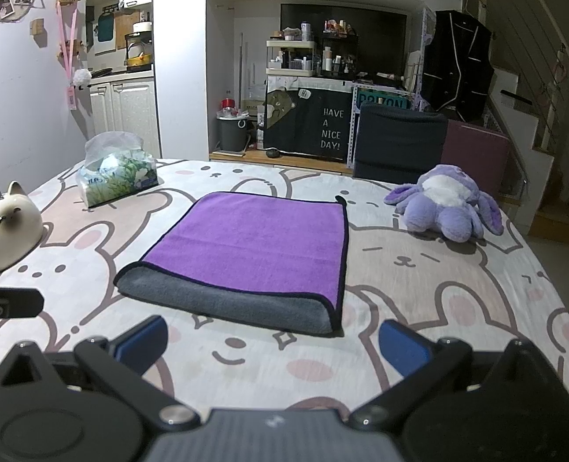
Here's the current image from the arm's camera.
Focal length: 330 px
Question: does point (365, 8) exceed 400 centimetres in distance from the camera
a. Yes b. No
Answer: b

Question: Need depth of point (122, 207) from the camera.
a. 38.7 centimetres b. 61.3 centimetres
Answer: b

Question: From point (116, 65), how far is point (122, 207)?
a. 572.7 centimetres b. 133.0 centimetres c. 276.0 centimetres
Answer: c

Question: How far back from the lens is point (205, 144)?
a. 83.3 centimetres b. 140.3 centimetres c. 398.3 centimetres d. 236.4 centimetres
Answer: d

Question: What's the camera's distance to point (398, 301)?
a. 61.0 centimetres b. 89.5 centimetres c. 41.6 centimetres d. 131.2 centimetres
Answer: c

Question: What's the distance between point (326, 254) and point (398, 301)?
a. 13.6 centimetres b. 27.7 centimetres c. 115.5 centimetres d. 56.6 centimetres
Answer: a

